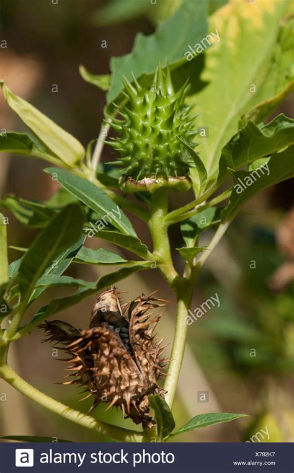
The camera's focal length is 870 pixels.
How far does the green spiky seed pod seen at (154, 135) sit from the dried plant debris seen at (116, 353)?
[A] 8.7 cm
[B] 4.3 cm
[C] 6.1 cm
A
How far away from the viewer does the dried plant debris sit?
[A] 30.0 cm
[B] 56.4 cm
A
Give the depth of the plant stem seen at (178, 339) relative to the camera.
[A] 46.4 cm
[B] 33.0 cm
B
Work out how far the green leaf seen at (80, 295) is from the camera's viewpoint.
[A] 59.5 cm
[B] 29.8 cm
B
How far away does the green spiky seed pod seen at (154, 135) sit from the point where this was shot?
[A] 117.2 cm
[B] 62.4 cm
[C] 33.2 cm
C
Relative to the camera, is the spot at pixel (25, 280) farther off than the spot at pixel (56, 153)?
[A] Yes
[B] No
B
